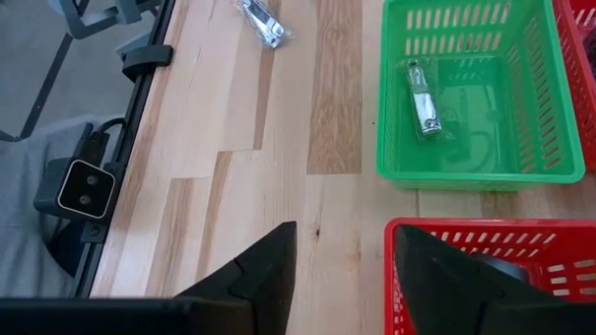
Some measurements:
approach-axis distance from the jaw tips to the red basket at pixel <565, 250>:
6.0 cm
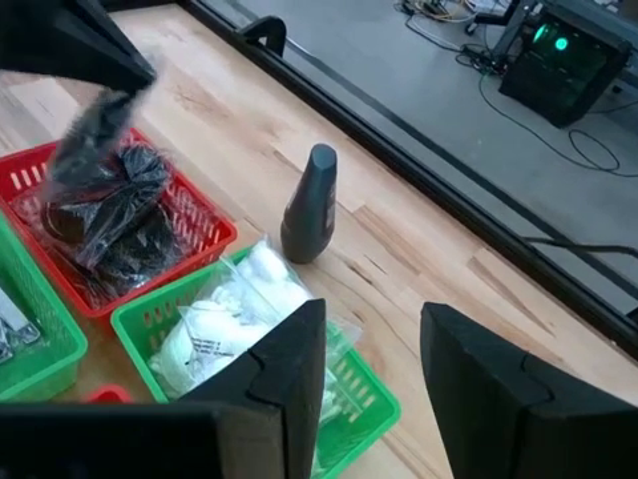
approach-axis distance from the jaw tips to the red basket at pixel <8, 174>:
21.2 cm
